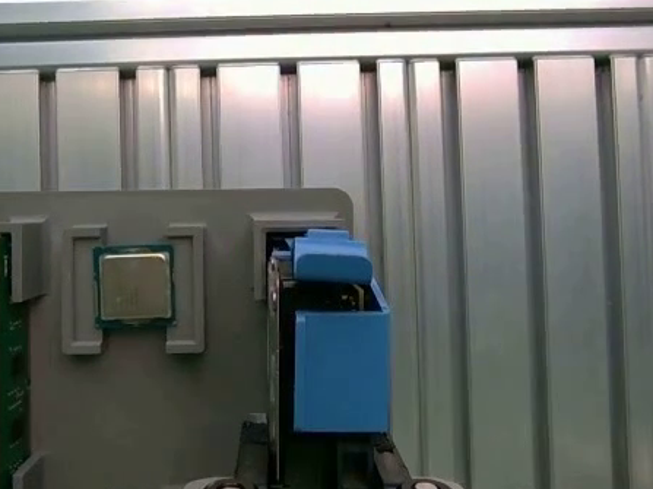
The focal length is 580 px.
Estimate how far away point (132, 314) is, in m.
0.261
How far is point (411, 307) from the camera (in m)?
0.284
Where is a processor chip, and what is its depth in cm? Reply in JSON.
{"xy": [130, 275], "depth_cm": 26.1}
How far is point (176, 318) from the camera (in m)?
0.265
